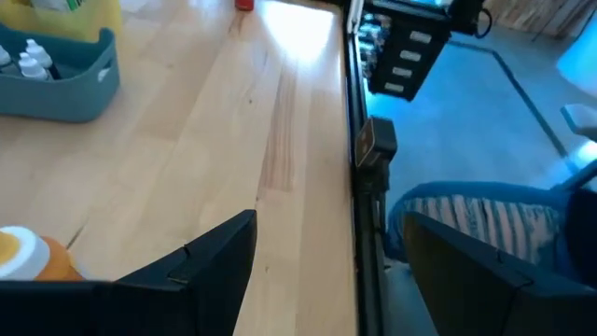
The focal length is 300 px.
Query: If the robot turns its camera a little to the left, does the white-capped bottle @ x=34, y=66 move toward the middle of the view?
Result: yes
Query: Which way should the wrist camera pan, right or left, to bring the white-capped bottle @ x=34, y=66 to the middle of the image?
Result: left
